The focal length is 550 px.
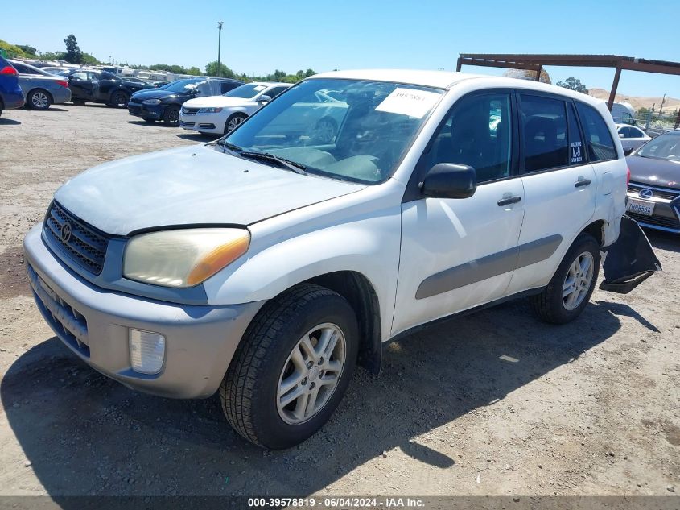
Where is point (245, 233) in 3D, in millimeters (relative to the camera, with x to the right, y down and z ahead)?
(-401, -93, 2330)

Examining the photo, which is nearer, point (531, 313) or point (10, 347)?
point (10, 347)

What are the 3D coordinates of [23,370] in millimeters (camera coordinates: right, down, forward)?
(-1789, 651, 3094)

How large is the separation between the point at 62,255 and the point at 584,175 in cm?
356

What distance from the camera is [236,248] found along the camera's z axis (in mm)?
2289

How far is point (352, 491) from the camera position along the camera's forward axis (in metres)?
2.49

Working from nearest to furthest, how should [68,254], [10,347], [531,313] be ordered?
[68,254] → [10,347] → [531,313]

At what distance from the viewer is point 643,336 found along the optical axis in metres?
4.52

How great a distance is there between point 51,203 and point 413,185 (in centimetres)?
200

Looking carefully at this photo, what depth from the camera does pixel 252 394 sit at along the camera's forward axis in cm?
237

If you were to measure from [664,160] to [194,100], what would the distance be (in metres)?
10.5

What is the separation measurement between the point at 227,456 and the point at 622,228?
4.15m

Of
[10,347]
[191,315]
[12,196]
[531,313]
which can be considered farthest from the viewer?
[12,196]

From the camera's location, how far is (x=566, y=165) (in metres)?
4.04

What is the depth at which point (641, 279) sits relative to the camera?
480 centimetres

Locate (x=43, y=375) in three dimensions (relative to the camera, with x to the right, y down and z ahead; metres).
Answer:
(-1.66, 0.67, 3.06)

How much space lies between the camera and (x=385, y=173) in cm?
290

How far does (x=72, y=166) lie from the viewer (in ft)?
27.8

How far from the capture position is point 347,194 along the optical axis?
271 centimetres

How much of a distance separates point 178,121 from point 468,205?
594 inches

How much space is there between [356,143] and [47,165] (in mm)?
6956

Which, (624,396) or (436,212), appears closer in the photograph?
(436,212)

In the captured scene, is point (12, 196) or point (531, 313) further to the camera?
point (12, 196)
